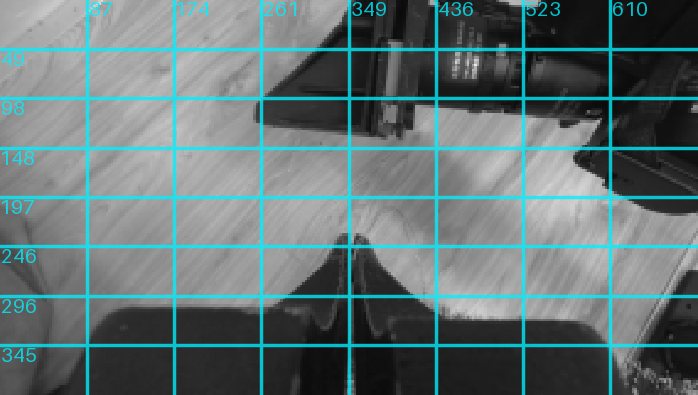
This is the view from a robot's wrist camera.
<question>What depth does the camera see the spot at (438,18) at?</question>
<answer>19.0 centimeters</answer>
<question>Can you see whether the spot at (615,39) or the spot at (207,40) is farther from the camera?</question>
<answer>The spot at (207,40)</answer>
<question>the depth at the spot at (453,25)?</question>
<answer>18.8 centimeters</answer>
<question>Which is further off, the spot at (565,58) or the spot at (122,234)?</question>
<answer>The spot at (122,234)</answer>
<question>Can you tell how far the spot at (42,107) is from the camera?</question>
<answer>33.6 centimeters</answer>
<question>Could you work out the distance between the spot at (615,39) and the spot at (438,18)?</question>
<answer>8.3 centimeters</answer>
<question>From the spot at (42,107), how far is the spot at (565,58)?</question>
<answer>43.5 centimeters</answer>
